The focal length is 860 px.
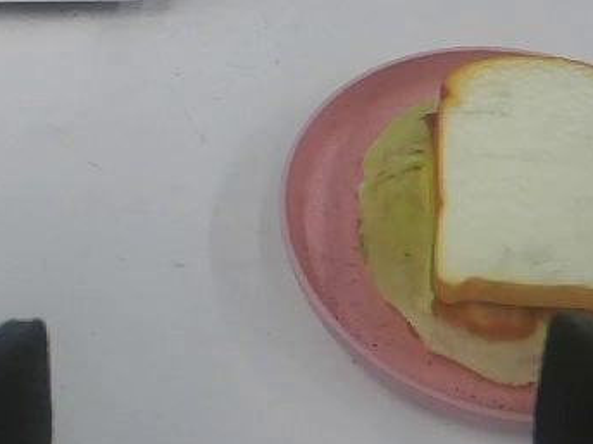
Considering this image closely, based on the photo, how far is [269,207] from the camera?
1.452ft

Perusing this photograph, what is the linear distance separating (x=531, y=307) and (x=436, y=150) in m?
0.082

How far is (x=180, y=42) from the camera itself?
51.6cm

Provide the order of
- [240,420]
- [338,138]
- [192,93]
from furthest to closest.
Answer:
1. [192,93]
2. [338,138]
3. [240,420]

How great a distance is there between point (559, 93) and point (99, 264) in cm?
23.8

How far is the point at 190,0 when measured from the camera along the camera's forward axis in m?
0.538

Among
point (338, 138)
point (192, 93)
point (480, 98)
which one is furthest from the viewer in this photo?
point (192, 93)

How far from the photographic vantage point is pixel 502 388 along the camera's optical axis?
37.3 cm

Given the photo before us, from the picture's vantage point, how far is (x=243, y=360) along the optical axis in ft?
1.291

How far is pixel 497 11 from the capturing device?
53.1 centimetres

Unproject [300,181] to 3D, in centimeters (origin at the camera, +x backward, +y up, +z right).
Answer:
(-43.2, 2.0, 0.2)

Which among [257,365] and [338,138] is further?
[338,138]

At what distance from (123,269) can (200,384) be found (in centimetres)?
7.3

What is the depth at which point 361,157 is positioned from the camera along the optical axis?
44.8 centimetres

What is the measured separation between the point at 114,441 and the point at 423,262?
153 millimetres

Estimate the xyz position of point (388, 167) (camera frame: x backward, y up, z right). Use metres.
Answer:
(-0.433, 0.027, 0.047)

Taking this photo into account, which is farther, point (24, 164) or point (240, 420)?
point (24, 164)

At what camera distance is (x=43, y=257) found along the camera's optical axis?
427mm

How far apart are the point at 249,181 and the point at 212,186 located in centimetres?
1.9

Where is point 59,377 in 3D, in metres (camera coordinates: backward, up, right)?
(-0.390, -0.069, -0.105)

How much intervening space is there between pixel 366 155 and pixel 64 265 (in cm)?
16.1

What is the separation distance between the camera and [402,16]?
528mm
